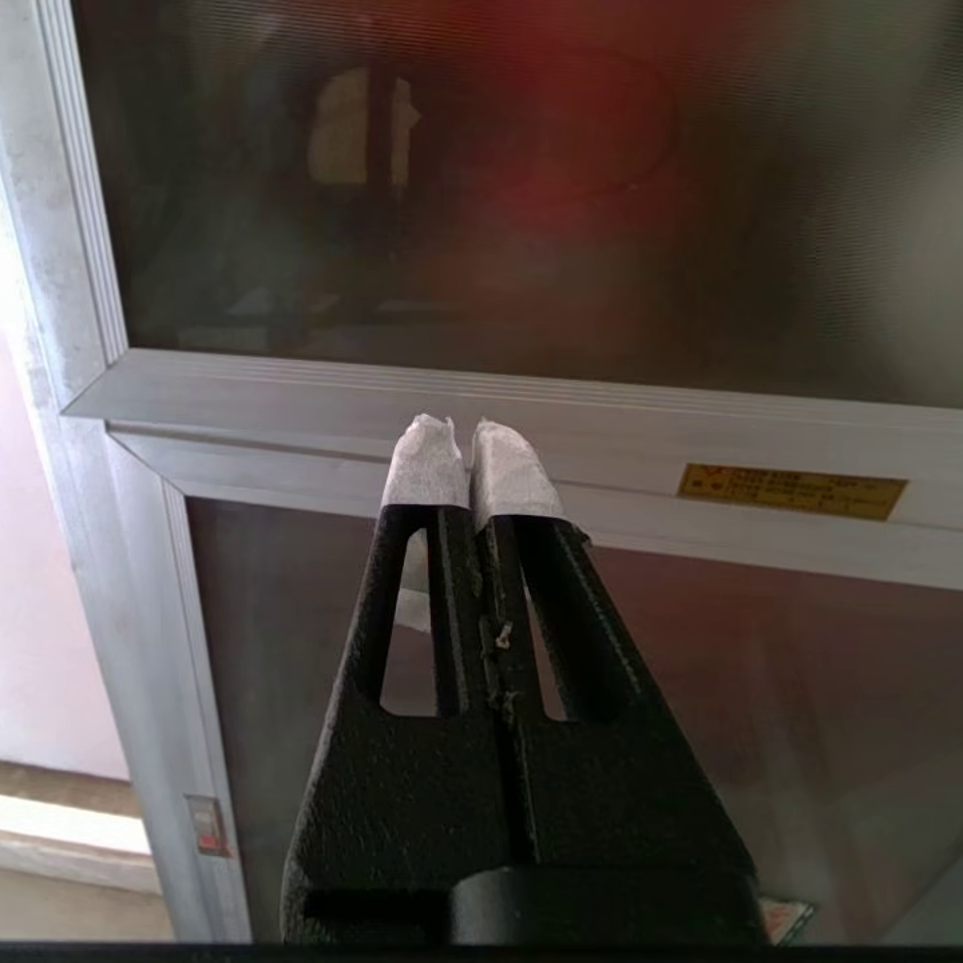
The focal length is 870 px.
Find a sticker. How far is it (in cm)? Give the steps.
Position in the image: (819, 492)
Edge pixels: (682, 483), (896, 500)
Size in the image = sqrt((896 - 682)^2 + (500 - 483)^2) = 215 px
Physical size: about 8.5 cm
Distance from the camera = focal length * physical size / size in the image = 870 * 8.5 / 215 = 34.4 cm
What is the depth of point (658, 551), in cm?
38.5
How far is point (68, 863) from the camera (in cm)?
110.3
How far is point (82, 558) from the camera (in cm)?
45.4
